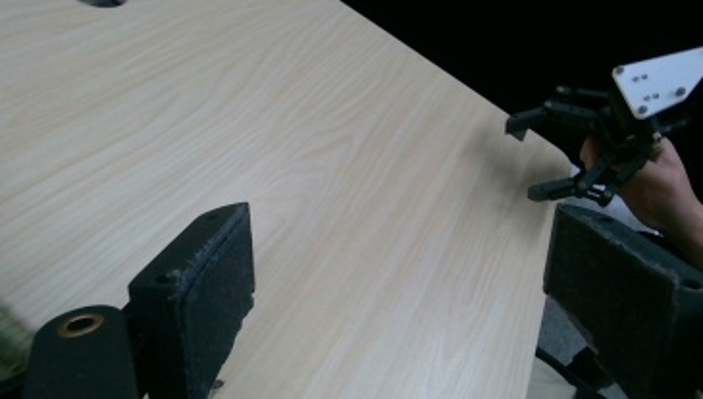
extra camera distance point [253, 78] compared to point [690, 353] ... 14 inches
range to point [309, 120] ... 16 inches
camera range to point [147, 24] ... 16 inches
point [51, 16] z-depth ... 15 inches
measured depth of point [351, 265] ... 13 inches
point [690, 353]–point [51, 16] distance ... 19 inches
point [438, 160] depth from viewpoint ... 17 inches
